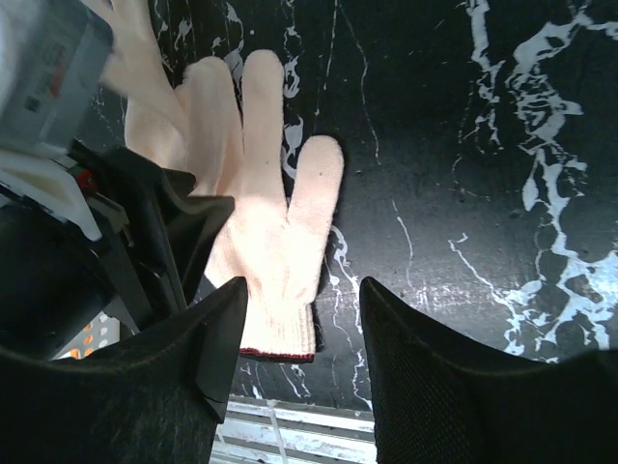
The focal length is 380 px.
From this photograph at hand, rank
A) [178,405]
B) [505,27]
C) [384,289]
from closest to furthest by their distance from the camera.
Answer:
[178,405] → [384,289] → [505,27]

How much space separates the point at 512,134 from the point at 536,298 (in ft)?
0.286

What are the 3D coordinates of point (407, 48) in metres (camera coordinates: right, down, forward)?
(0.051, -0.098, 0.197)

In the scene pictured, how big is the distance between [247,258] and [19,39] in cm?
19.7

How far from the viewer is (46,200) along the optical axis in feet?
0.393

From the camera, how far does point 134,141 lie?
0.931ft

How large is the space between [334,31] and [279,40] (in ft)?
0.119

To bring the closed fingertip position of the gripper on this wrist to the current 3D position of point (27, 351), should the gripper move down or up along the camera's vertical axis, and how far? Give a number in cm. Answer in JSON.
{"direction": "down", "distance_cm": 2.1}

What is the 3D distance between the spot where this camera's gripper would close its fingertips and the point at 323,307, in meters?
0.120

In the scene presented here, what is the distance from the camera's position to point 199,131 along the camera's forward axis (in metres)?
0.261

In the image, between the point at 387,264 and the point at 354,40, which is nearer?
the point at 354,40

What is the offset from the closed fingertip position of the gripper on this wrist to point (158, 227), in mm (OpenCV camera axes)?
(-57, -23, 0)

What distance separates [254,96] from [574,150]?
17.9cm

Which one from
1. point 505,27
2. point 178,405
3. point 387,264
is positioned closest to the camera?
point 178,405

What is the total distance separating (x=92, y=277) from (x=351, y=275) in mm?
151

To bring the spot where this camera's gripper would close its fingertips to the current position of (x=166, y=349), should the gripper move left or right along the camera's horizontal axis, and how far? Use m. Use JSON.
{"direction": "left", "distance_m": 0.026}

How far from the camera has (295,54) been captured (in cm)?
22.5

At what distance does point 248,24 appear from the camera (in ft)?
0.769

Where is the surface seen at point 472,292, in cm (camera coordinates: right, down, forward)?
(9.3, 3.2, 21.5)

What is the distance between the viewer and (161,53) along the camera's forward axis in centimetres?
27.0

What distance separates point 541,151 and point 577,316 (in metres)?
0.088

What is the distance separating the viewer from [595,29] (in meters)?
0.162

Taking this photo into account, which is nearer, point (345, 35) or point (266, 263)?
point (345, 35)

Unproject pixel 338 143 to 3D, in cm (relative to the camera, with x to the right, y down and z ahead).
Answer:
(1.7, -5.6, 22.8)

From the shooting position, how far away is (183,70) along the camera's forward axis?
0.265m

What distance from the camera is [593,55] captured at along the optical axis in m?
0.164

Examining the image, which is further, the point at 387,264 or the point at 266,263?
the point at 266,263
